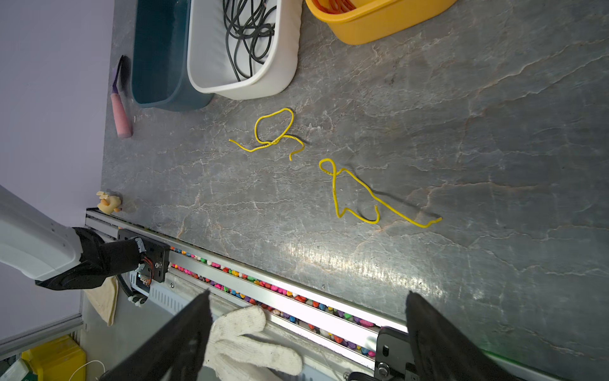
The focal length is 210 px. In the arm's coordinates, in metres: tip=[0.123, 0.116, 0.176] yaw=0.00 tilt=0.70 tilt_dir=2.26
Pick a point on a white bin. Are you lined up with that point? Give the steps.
White bin: pixel (212, 77)
Where the gripper would land if lowered vertically: (375, 238)
Gap right in the picture ≈ -0.237 m
Gap up in the picture ≈ 0.219 m
Picture right, in the arm's axes = (cos(yaw), sin(yaw)) = (cos(0.00), sin(0.00)) = (1.000, 0.000)
Picture up, in the arm's axes = (-sin(yaw), cos(yaw)) = (0.000, 1.000)
Move = gap right × picture right + gap up × picture up = -0.237 × (1.000, 0.000) + 0.219 × (0.000, 1.000) = (-0.237, 0.219) m
Goal = tip + move = (0.123, 0.116) + (-0.237, 0.219) = (-0.114, 0.335) m
Distance to move = √((-0.237)² + 0.219²) = 0.323 m
Lined up (within 0.02 m)? 0.323 ≥ 0.02, so no
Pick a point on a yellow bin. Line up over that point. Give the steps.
Yellow bin: pixel (377, 17)
Where the gripper would land if lowered vertically: (375, 238)
Gap right in the picture ≈ 0.015 m
Gap up in the picture ≈ 0.202 m
Picture right, in the arm's axes = (cos(yaw), sin(yaw)) = (cos(0.00), sin(0.00)) = (1.000, 0.000)
Picture up, in the arm's axes = (-sin(yaw), cos(yaw)) = (0.000, 1.000)
Move = gap right × picture right + gap up × picture up = 0.015 × (1.000, 0.000) + 0.202 × (0.000, 1.000) = (0.015, 0.202) m
Goal = tip + move = (0.123, 0.116) + (0.015, 0.202) = (0.138, 0.318) m
Distance to move = √(0.015² + 0.202²) = 0.203 m
Lined up before the move (within 0.02 m)? 0.203 ≥ 0.02, so no
